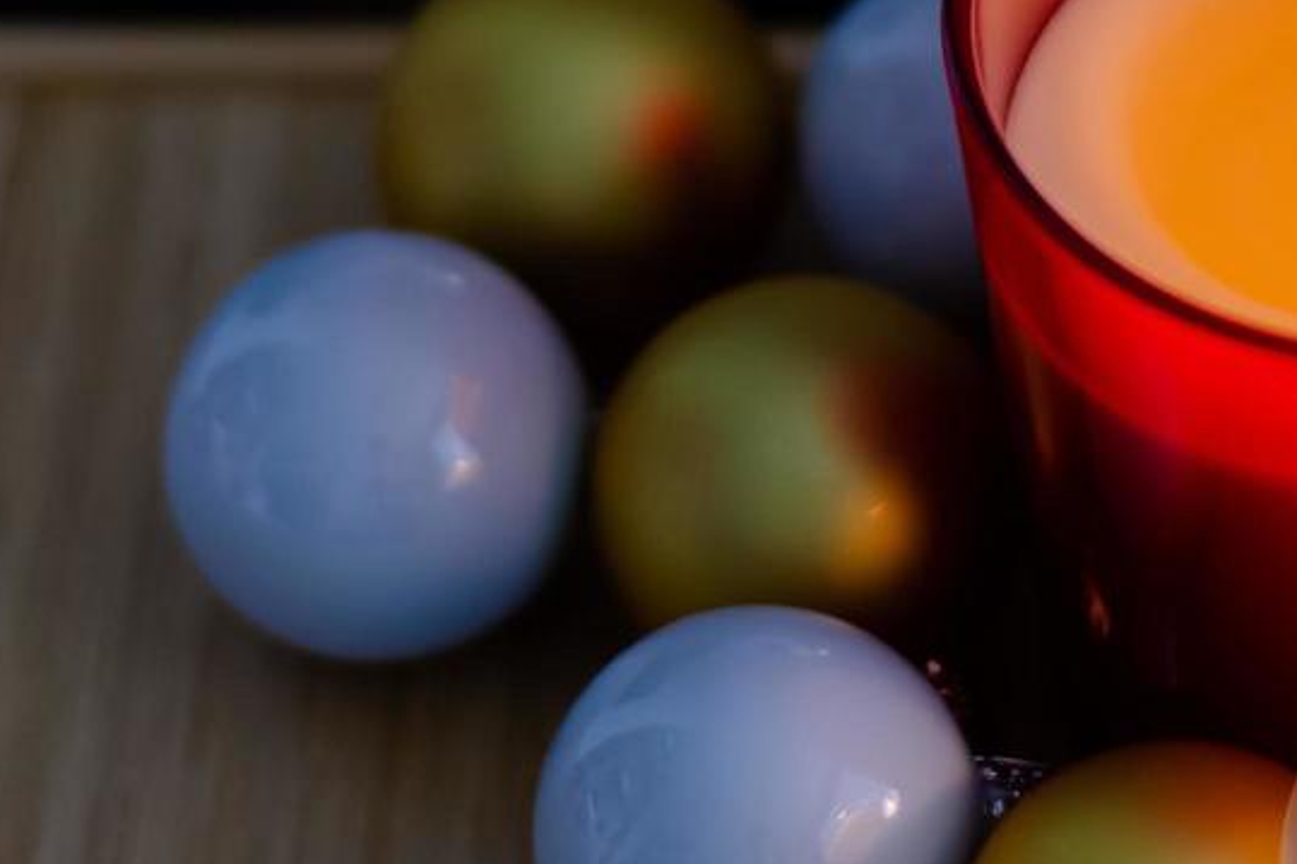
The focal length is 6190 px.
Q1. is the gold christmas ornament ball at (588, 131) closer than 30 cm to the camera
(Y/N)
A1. N

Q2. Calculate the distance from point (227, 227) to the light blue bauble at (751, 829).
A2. 12.2 cm

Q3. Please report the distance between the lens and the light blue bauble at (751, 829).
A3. 53.0 cm

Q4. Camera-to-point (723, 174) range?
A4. 59.8 cm

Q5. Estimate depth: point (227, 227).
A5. 62.6 cm

